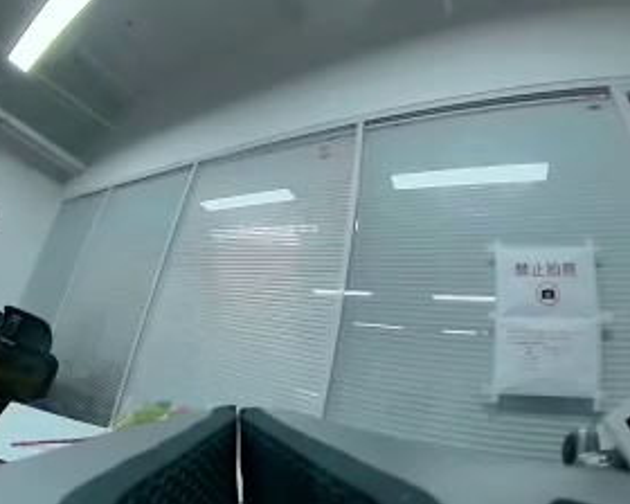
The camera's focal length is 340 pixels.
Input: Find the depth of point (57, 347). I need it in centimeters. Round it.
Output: 214
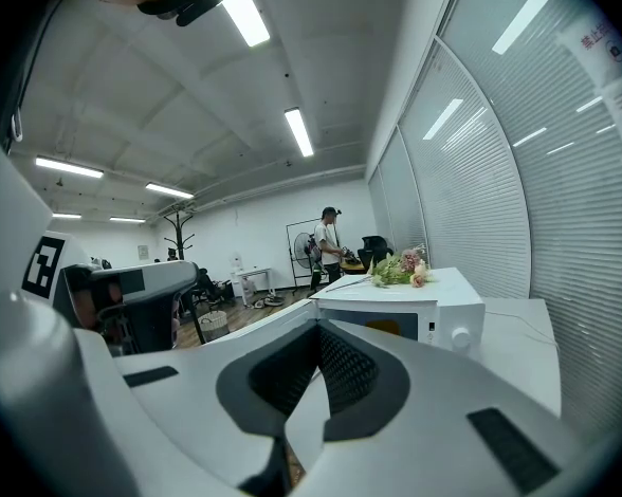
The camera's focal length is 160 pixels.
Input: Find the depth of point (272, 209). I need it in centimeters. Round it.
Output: 446
